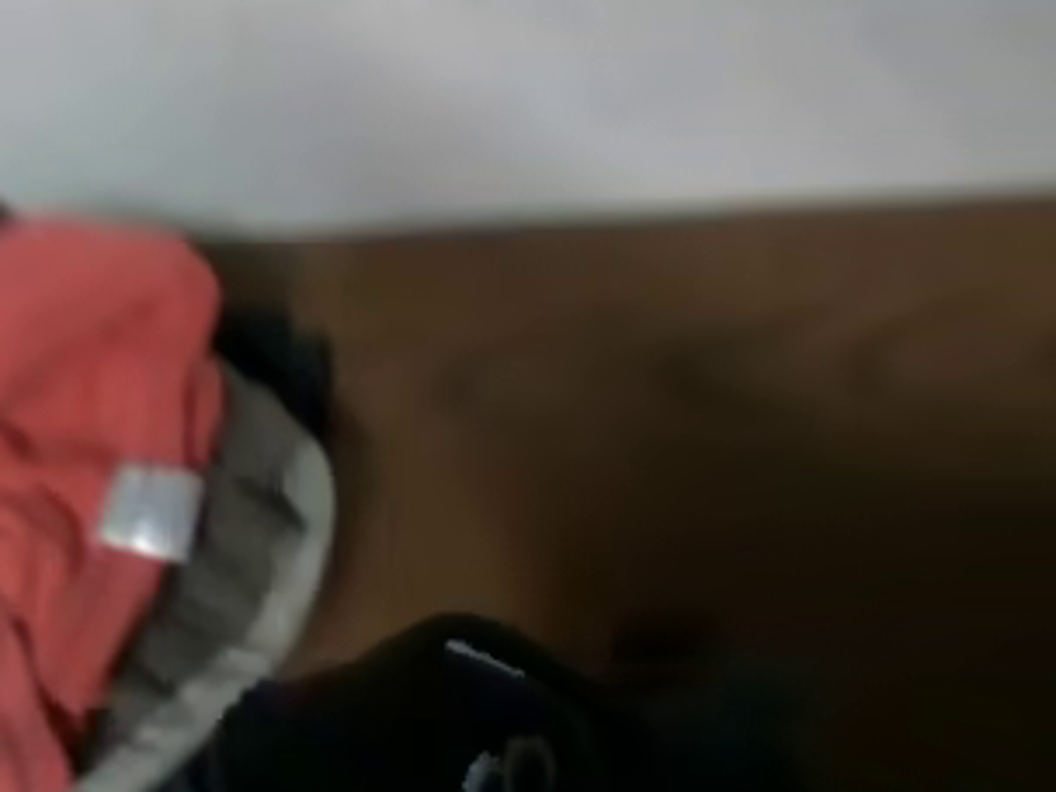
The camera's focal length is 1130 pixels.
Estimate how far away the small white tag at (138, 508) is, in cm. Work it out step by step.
True size ≈ 3.3 cm
Opposite edges: (106, 502), (195, 520)
Size in pixels = sqrt((195 - 106)^2 + (520 - 502)^2) = 91 px
Distance = focal length * true size / size in pixels = 1130 * 3.3 / 91 = 41.0 cm
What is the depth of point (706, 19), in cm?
49.8
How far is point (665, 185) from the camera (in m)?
0.59
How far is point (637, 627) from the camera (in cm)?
50.2
